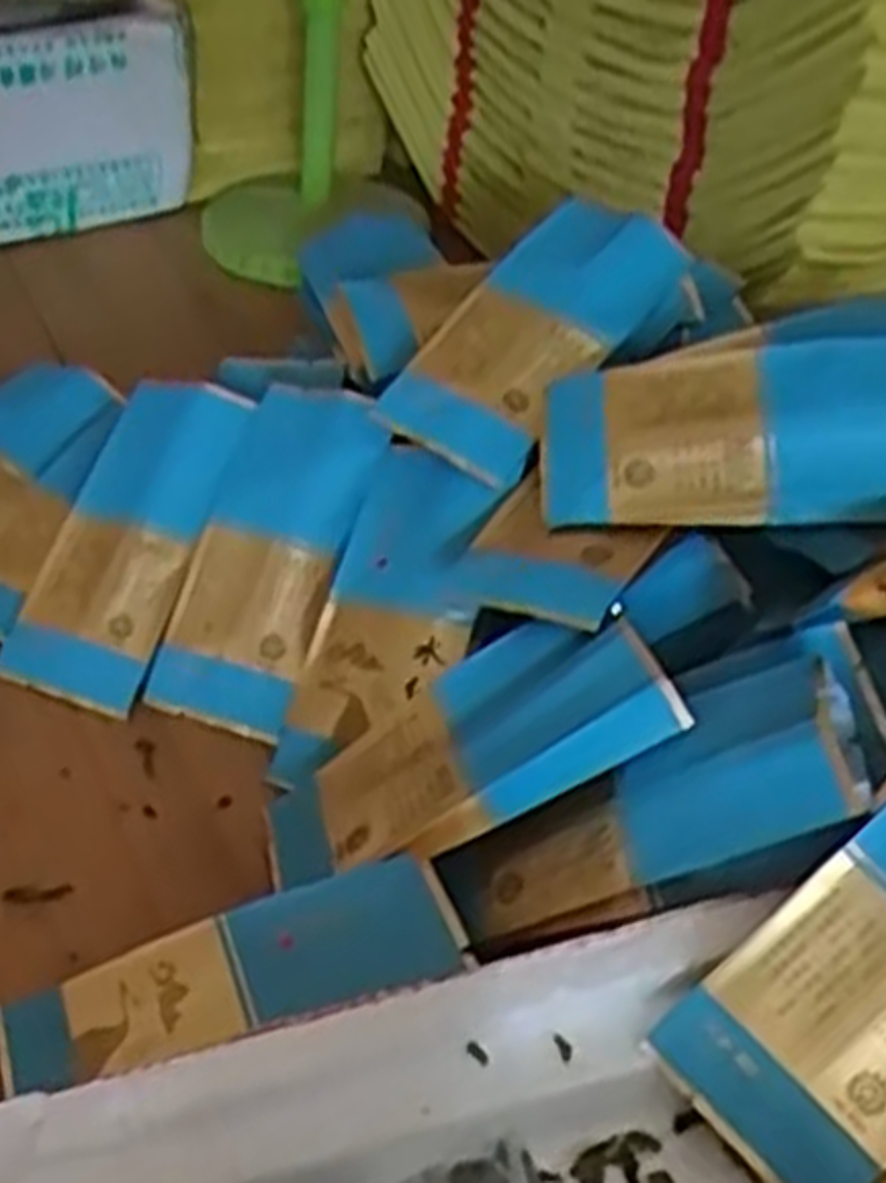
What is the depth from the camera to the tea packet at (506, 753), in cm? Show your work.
Opposite edges: (270, 863), (660, 664)
True size parallel to the image plane ≈ 13.1 cm
Size in pixels = sqrt((660 - 270)^2 + (863 - 664)^2) = 438 px
Focal length ≈ 1440 px
Distance from the camera = focal length * true size / size in pixels = 1440 * 13.1 / 438 = 43.1 cm
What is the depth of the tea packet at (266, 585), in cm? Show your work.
Opposite edges: (335, 391), (205, 724)
True size parallel to the image plane ≈ 12.7 cm
Size in pixels = sqrt((335 - 205)^2 + (724 - 391)^2) = 357 px
Distance from the camera = focal length * true size / size in pixels = 1440 * 12.7 / 357 = 51.2 cm
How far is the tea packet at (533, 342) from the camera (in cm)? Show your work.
Opposite edges: (422, 447), (657, 220)
True size parallel to the image plane ≈ 11.5 cm
Size in pixels = sqrt((657 - 422)^2 + (447 - 220)^2) = 327 px
Distance from the camera = focal length * true size / size in pixels = 1440 * 11.5 / 327 = 50.6 cm
